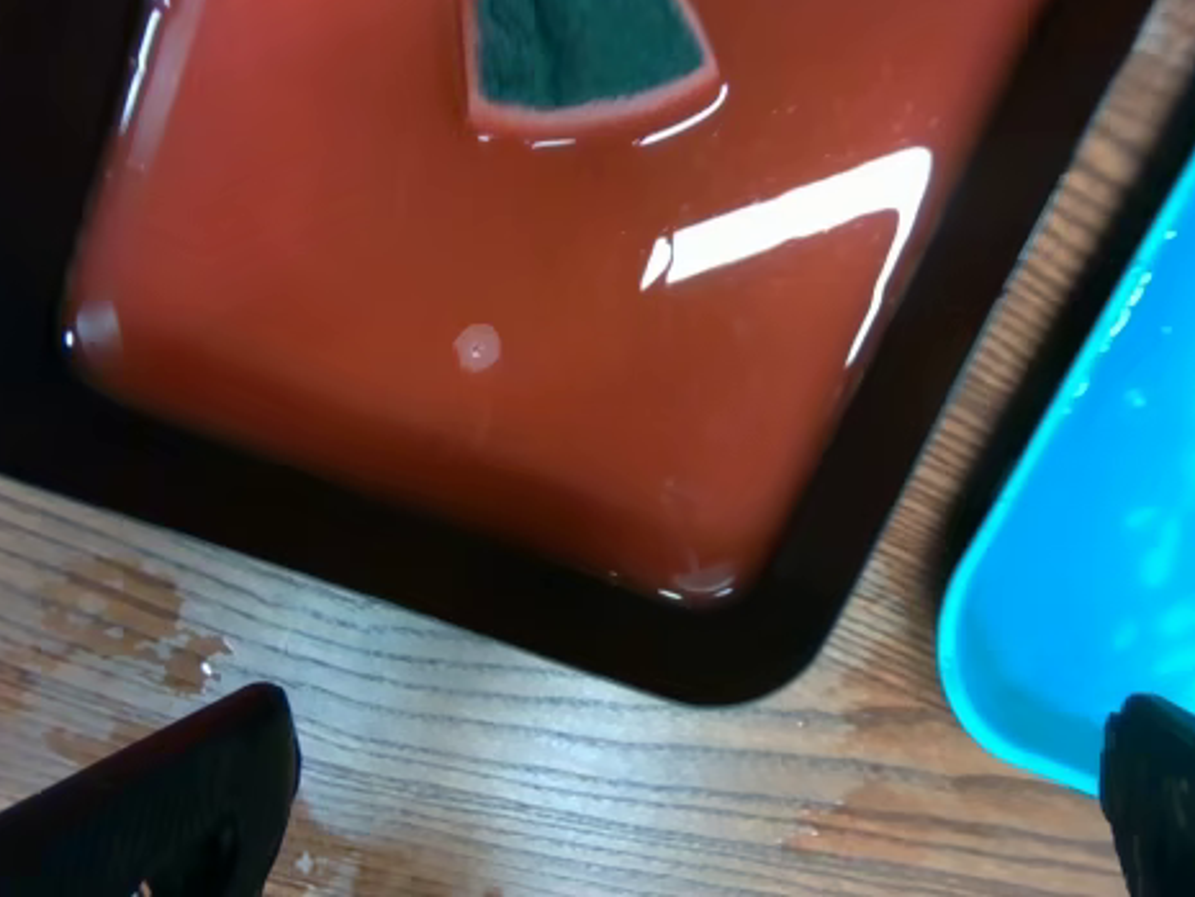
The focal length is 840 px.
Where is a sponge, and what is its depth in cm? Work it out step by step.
Location: (587, 50)
Endpoints: (466, 55), (710, 55)
Size in pixels = 710 - 466 = 244 px
Actual size ≈ 4.7 cm
Depth = focal length · actual size / size in pixels = 840 · 4.7 / 244 = 16.2 cm
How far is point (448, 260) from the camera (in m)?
0.19
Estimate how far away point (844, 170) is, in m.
0.19
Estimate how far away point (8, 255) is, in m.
0.16
